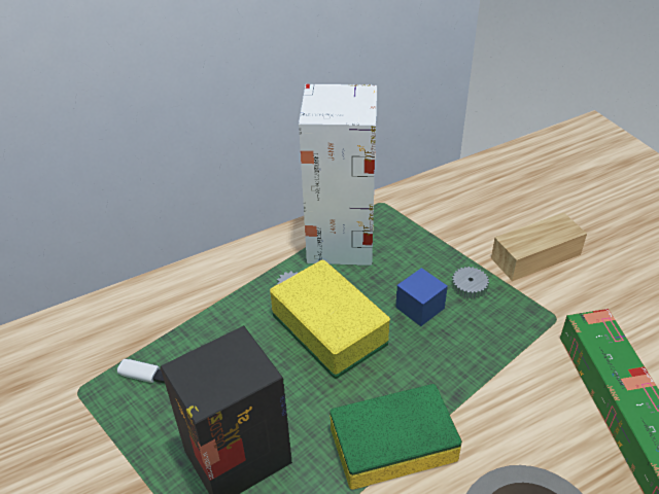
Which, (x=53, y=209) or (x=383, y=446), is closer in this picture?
(x=383, y=446)

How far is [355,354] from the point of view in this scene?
0.695 metres

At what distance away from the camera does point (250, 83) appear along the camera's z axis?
1.074m

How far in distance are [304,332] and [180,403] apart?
0.188m

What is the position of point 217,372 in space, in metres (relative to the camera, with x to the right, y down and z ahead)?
(-0.085, 0.095, 0.553)

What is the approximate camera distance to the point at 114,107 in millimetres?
992

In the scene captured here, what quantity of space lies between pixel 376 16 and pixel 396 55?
0.085m

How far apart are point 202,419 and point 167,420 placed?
16.0 centimetres

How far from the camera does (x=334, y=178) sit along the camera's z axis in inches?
28.68

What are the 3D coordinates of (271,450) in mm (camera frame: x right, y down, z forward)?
(-48, 168, 601)

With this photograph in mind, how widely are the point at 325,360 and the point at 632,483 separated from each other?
0.286 metres

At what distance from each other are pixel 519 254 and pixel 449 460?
0.249m

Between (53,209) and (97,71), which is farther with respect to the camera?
(53,209)

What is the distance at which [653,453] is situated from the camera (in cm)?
59.4

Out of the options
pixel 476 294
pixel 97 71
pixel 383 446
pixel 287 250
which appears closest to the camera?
pixel 383 446

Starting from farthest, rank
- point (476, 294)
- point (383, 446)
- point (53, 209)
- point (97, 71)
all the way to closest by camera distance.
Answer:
point (53, 209)
point (97, 71)
point (476, 294)
point (383, 446)

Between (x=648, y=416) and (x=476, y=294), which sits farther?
(x=476, y=294)

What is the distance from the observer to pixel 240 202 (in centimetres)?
120.5

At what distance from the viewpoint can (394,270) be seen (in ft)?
2.636

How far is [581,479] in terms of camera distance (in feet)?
2.028

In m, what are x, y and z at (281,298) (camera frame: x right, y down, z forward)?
(-0.047, 0.051, 0.720)

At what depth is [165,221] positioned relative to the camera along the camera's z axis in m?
1.154

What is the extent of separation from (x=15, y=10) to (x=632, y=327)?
2.538ft
